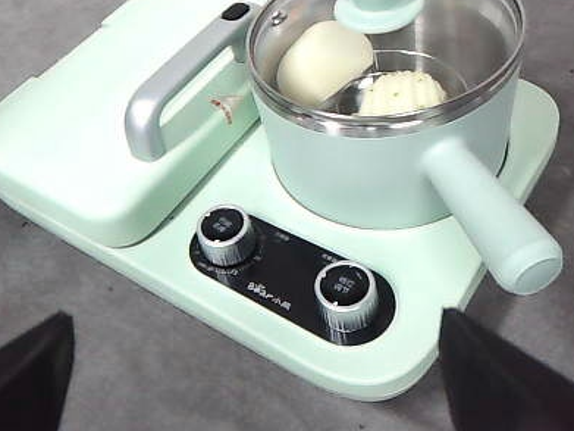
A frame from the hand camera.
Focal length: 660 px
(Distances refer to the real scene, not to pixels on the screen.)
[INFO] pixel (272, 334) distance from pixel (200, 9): 11 inches
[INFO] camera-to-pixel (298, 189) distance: 16 inches
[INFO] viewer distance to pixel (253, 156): 18 inches
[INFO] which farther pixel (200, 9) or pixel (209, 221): pixel (200, 9)
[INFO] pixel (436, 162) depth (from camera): 14 inches
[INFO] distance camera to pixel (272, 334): 15 inches
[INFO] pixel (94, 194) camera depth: 16 inches
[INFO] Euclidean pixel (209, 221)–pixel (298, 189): 2 inches
